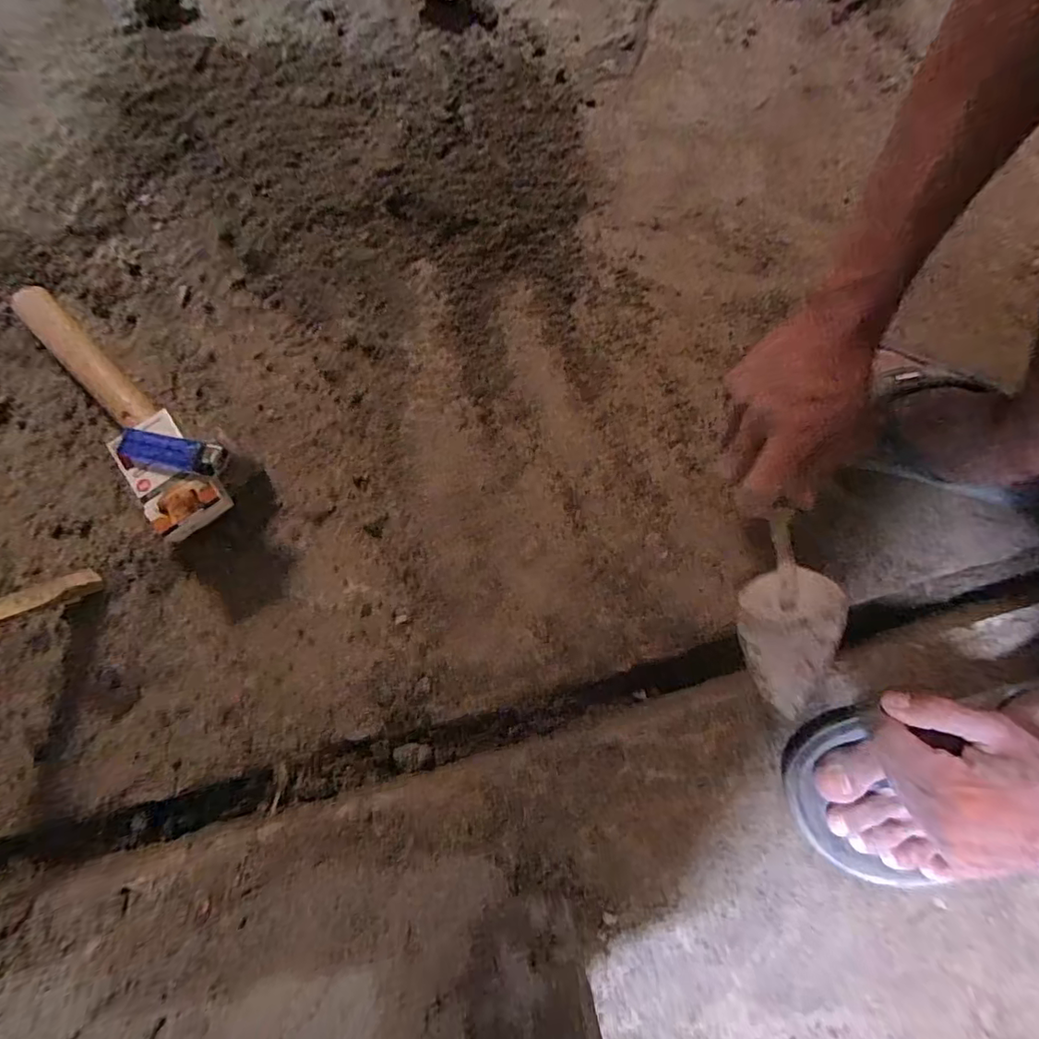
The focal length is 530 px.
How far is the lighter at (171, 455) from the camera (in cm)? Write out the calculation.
Opposite edges: (117, 446), (224, 464)
Real size ~ 8.4 cm
Apparent size = sqrt((224 - 117)**2 + (464 - 446)**2) = 109 px
Depth = focal length * real size / apparent size = 530 * 8.4 / 109 = 40.8 cm
